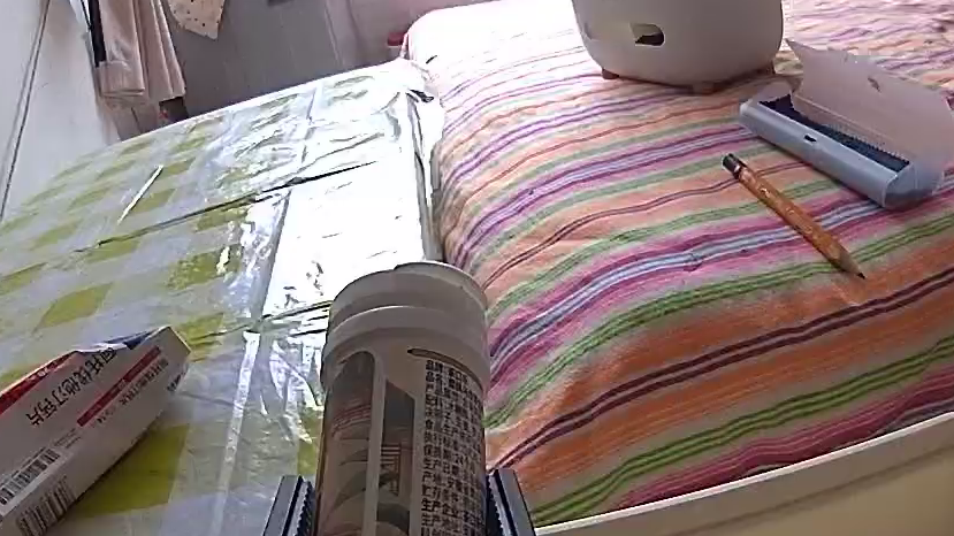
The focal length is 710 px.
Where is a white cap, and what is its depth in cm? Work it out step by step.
Position in the image: (406, 301)
Edges: (331, 305), (485, 326)
Apparent size = sqrt((485 - 331)^2 + (326 - 305)^2) = 155 px
Actual size ≈ 2.8 cm
Distance = focal length * actual size / apparent size = 710 * 2.8 / 155 = 12.8 cm
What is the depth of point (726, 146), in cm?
42.0
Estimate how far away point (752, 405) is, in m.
0.271
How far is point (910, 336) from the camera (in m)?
0.262
